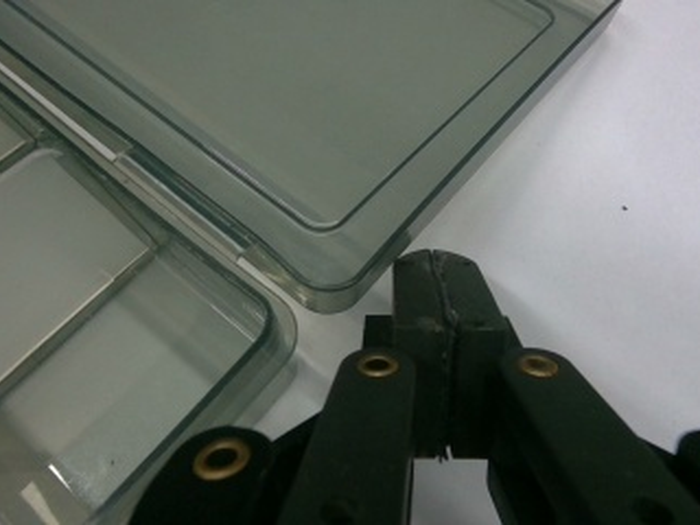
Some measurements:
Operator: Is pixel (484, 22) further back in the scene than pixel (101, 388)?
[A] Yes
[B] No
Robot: A
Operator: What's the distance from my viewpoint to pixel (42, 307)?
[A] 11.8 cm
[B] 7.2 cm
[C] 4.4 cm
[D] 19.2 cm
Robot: A
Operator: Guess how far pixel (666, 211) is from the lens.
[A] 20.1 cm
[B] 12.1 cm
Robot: B
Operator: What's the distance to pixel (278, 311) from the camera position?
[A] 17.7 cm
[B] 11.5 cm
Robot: B
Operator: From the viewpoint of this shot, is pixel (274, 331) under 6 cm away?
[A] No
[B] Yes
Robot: A
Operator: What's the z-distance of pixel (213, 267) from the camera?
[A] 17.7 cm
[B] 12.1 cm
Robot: B
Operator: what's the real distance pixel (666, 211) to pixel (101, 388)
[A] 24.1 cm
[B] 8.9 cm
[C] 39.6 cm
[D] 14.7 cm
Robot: D
